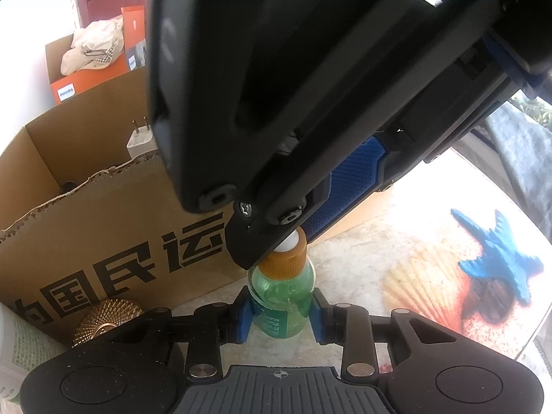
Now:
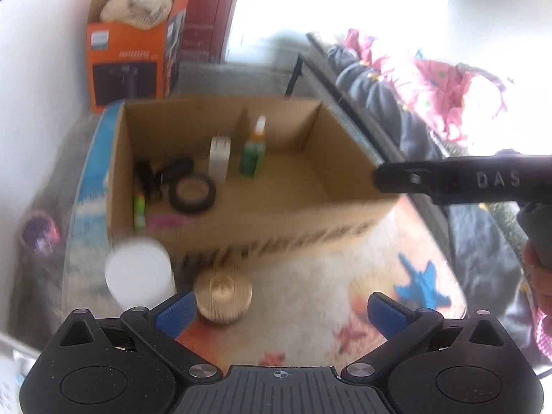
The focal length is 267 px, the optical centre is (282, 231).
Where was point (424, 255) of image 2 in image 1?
[486, 205]
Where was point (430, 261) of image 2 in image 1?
[497, 212]
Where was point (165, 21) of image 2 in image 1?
[122, 55]
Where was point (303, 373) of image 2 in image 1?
on the gripper
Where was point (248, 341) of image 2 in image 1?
out of view
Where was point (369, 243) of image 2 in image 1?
[398, 208]
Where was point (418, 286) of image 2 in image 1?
[495, 251]
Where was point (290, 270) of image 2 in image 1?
hidden
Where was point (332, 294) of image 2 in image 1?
hidden
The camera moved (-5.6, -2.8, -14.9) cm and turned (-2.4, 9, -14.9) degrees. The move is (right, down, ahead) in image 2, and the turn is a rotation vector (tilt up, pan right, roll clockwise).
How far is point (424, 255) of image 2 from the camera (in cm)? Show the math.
Same point in image 1: (486, 205)
Lens distortion: too large to triangulate
Estimated depth ≈ 40.1 cm
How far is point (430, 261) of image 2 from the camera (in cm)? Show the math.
Same point in image 1: (497, 212)
Lens distortion: too large to triangulate
Estimated depth ≈ 39.8 cm
